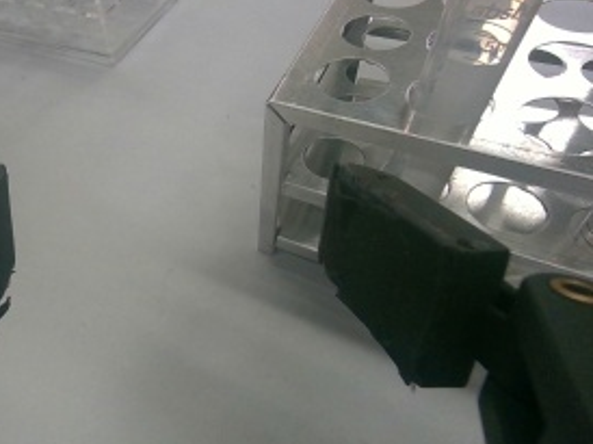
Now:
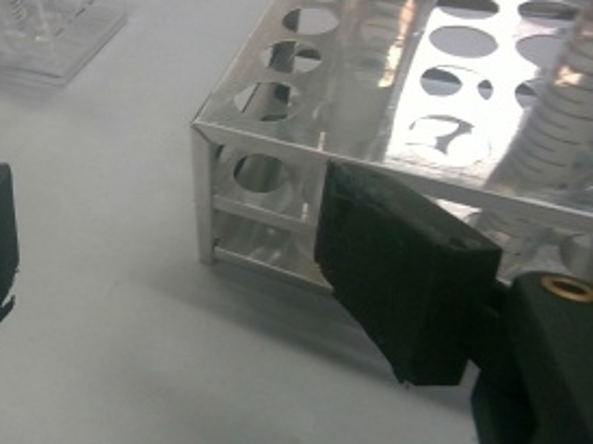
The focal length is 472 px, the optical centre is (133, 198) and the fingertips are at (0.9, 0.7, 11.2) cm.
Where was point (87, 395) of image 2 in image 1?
[139, 384]
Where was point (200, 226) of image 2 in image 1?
[263, 213]
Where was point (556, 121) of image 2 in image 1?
out of view
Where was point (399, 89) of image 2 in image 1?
[507, 68]
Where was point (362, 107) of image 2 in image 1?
[465, 86]
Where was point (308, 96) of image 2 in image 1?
[398, 74]
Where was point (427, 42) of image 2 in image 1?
[538, 15]
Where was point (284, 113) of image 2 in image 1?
[368, 93]
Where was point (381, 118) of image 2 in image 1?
[489, 99]
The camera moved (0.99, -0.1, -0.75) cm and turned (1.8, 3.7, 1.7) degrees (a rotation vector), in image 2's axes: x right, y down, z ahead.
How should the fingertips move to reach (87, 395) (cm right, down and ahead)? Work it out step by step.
Match in image 1: (139, 384)
Lens distortion: small
Without the rotation = (139, 384) rotated by (-1.8, -3.7, -1.7) degrees = (114, 402)
Disparity in x = 114 − 87 = 27 px
Pixels from centre = 114 − 133 = -19 px
Depth = (focal length × move right − pixels from centre × move ahead) / disparity = (472 × 0.99 − (-19) × (-0.75)) / 27 = (467.28 − 14.25) / 27 = 453.03 / 27 = 16.8 cm
Right of the camera = (x − centre x) × depth / focal length = (87 − 133) × 16.8 / 472 = -1.6 cm
Down from the camera = (y − centre y) × depth / focal length = (395 − 198) × 16.8 / 472 = 7.0 cm
Offset = (right, down, depth) − fingertips = (-1.6, 7.0, 16.8) − (0.9, 0.7, 11.2) = (-2.5, 6.3, 5.6) cm
If I closed now, would that point be between the fingertips? no
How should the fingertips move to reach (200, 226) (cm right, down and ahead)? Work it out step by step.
Match in image 1: (263, 213)
Lens distortion: small
Without the rotation = (263, 213) rotated by (-1.8, -3.7, -1.7) degrees = (231, 224)
Disparity in x = 231 − 200 = 31 px
Pixels from centre = 231 − 133 = 98 px
Depth = (focal length × move right − pixels from centre × move ahead) / disparity = (472 × 0.99 − 98 × (-0.75)) / 31 = (467.28 − (-73.5)) / 31 = 540.78 / 31 = 17.4 cm
Right of the camera = (x − centre x) × depth / focal length = (200 − 133) × 17.4 / 472 = 2.5 cm
Down from the camera = (y − centre y) × depth / focal length = (226 − 198) × 17.4 / 472 = 1.0 cm
Offset = (right, down, depth) − fingertips = (2.5, 1.0, 17.4) − (0.9, 0.7, 11.2) = (1.6, 0.3, 6.2) cm
If I closed now, would that point be between the fingertips? no
